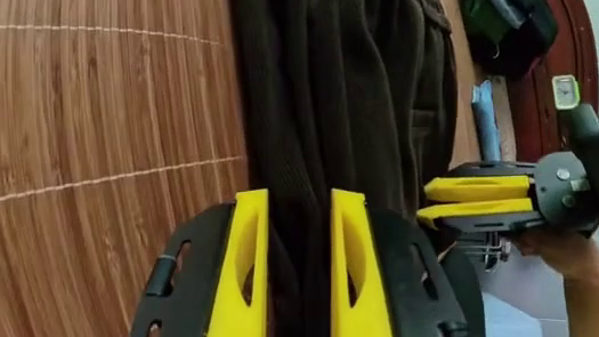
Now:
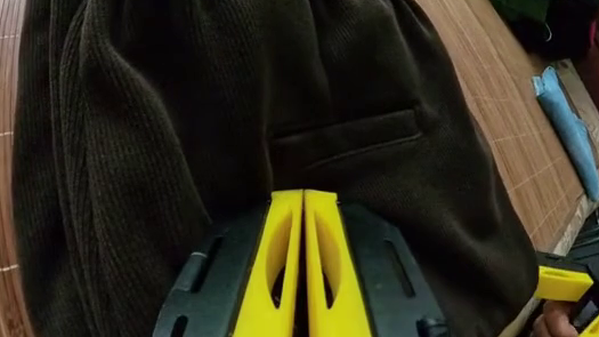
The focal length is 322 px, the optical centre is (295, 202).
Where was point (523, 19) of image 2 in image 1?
[480, 35]
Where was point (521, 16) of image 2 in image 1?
[481, 33]
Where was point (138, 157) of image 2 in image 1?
[373, 117]
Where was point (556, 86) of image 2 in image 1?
[489, 98]
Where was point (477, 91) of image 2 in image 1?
hidden
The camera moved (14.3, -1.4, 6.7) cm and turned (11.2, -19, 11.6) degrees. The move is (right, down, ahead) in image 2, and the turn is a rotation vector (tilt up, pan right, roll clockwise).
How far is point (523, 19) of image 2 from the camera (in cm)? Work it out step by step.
In image 1: (480, 35)
Lens distortion: too large to triangulate
Depth by eye ≈ 74.8 cm
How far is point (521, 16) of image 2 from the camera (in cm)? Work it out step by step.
In image 1: (481, 33)
Lens distortion: too large to triangulate
Depth by eye ≈ 73.3 cm
